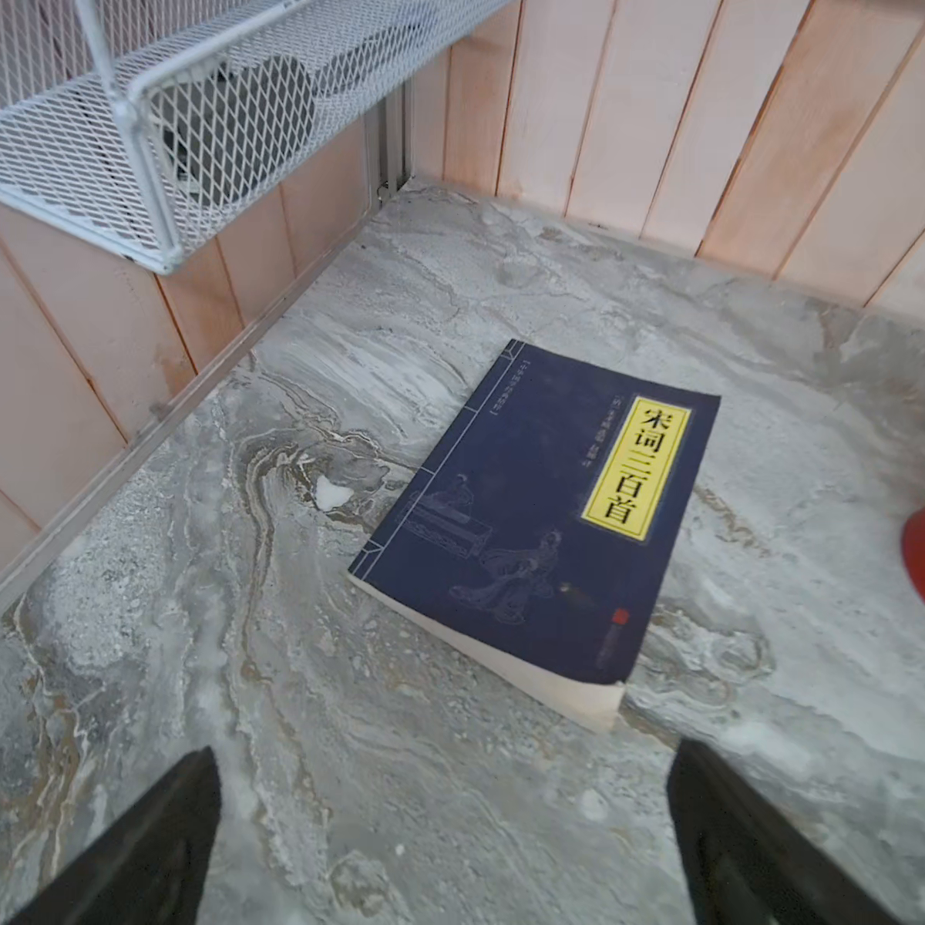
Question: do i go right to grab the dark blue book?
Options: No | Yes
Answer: Yes

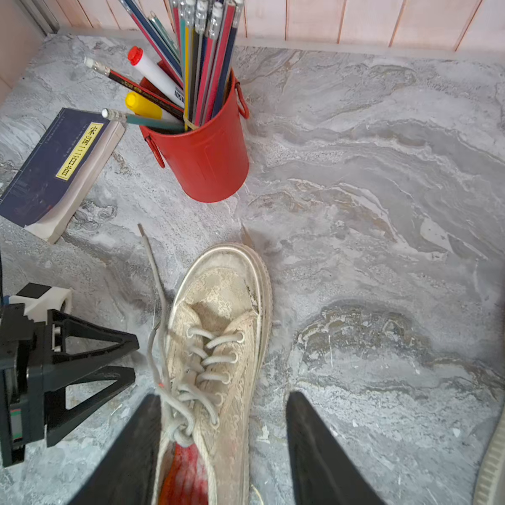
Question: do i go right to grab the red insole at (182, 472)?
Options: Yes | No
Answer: No

